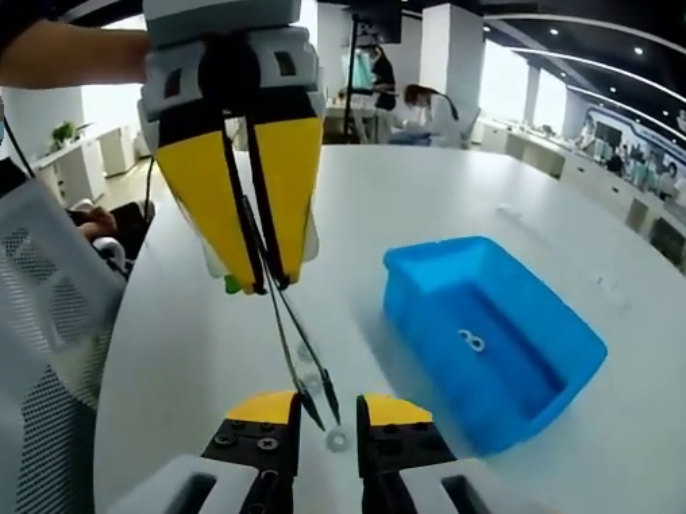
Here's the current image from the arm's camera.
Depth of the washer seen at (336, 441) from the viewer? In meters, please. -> about 0.142 meters
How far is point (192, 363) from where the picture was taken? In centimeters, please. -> about 17.6 centimeters
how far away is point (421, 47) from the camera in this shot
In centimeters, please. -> about 333.8 centimeters
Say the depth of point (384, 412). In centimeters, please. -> about 8.6 centimeters
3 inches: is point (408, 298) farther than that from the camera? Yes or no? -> yes
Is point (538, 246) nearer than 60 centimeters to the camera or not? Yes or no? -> yes
